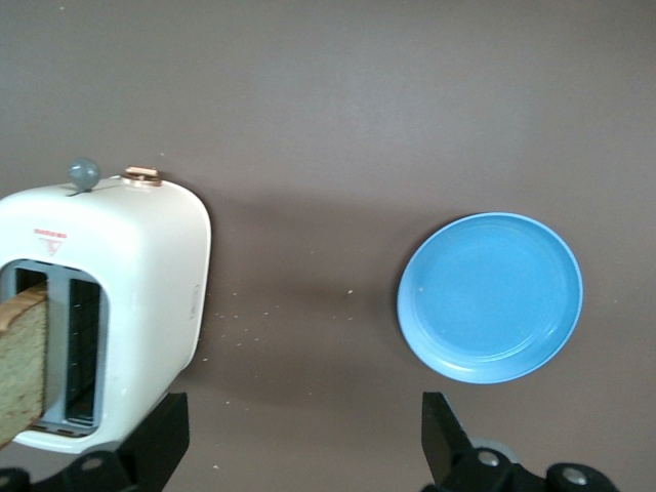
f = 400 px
The span of the blue plate from edge to edge is twenty centimetres.
The distance of the bread slice @ [24, 313] from the toaster @ [119, 248] is about eight centimetres.
Of the bread slice and the blue plate, the more remote from the camera is the blue plate.
